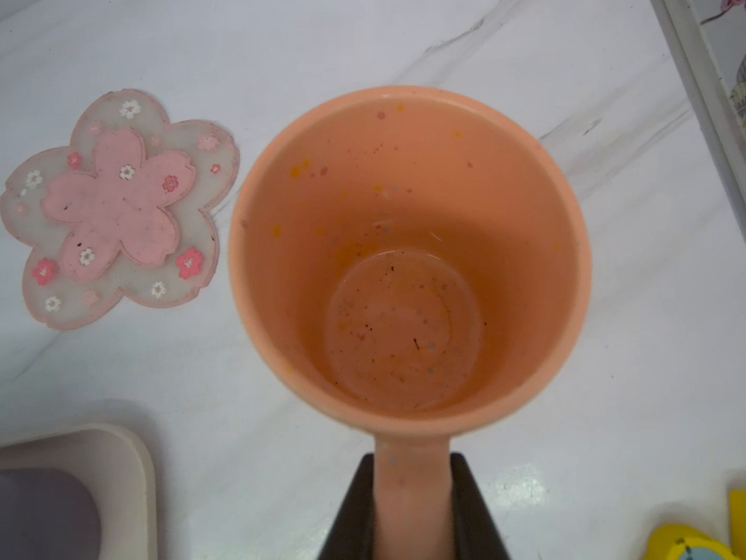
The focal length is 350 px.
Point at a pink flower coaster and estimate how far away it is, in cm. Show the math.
Pixel: (107, 203)
Endpoints: (7, 230), (234, 178)
Span in the image = √((234 - 7)² + (230 - 178)²) = 233 px
Actual span ≈ 15.0 cm
Depth = focal length × actual span / span in the image = 350 × 15.0 / 233 = 22.5 cm
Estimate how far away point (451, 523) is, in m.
0.075
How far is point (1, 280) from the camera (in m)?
0.222
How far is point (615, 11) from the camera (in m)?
0.256
